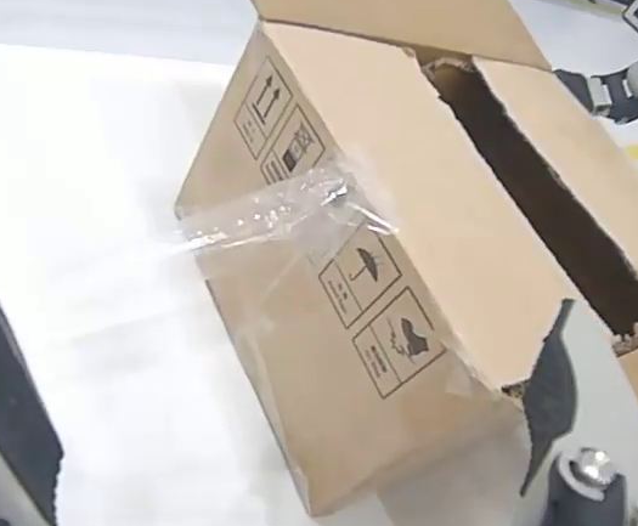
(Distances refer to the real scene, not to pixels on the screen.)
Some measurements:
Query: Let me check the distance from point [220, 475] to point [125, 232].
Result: 0.175 m
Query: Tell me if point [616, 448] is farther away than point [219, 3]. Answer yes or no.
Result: No
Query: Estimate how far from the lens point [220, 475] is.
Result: 0.318 m
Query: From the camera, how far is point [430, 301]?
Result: 0.246 m
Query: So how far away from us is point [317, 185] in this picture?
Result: 0.282 m
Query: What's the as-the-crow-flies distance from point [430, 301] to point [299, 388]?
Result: 0.107 m
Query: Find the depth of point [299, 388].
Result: 0.320 m
